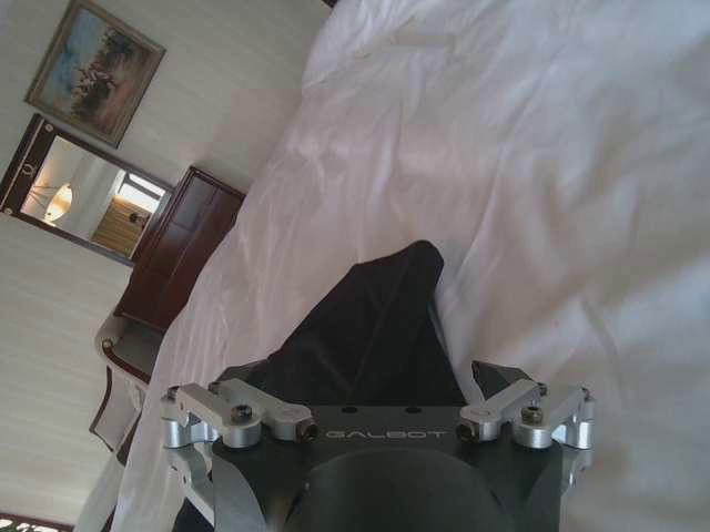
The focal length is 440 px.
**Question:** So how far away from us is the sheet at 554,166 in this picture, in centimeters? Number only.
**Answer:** 26.6

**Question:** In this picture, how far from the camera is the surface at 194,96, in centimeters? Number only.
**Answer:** 314.2

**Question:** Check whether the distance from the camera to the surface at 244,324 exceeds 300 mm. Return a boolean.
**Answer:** true

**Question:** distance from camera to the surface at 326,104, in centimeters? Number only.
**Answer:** 92.5

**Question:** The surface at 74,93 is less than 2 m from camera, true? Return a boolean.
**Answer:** false

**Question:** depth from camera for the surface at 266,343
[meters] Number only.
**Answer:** 0.573

